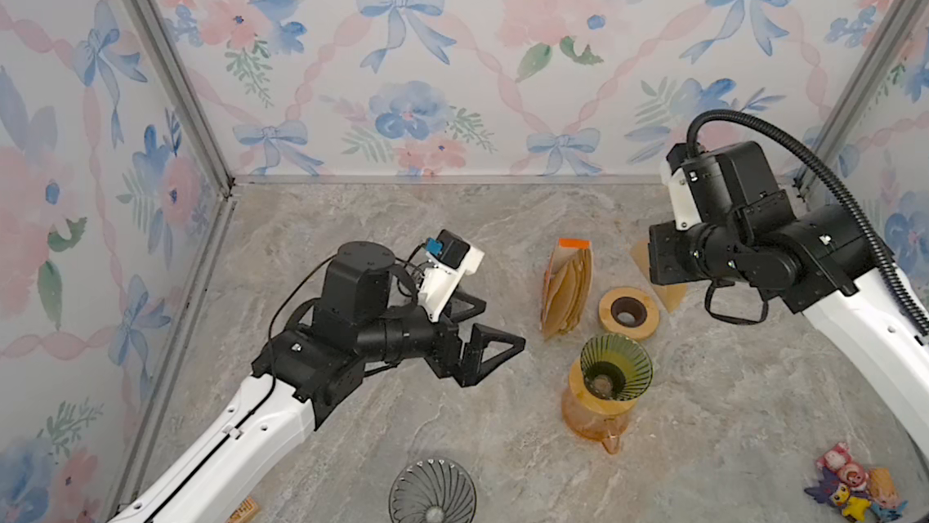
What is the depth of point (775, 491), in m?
0.86
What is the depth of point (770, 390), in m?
0.96
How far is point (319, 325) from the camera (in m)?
0.59
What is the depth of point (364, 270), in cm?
57.1
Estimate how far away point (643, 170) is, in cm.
127.9
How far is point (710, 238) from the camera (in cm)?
58.8
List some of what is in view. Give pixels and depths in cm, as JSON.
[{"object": "grey glass dripper", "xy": [430, 495], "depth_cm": 81.8}, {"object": "orange glass carafe", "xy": [609, 427], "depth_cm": 91.9}, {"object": "colourful small toy figures", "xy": [844, 483], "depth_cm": 83.8}]
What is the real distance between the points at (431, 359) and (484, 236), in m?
0.52
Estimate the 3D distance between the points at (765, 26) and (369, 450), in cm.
94.0
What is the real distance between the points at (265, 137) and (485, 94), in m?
0.45
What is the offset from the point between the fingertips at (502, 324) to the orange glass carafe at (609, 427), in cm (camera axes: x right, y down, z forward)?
17.0, 18.2, 19.4
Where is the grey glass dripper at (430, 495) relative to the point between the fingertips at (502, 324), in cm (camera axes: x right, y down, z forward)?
-9.3, 24.3, 9.3
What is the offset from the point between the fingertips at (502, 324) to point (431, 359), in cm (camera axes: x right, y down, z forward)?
-8.0, 3.2, -5.8
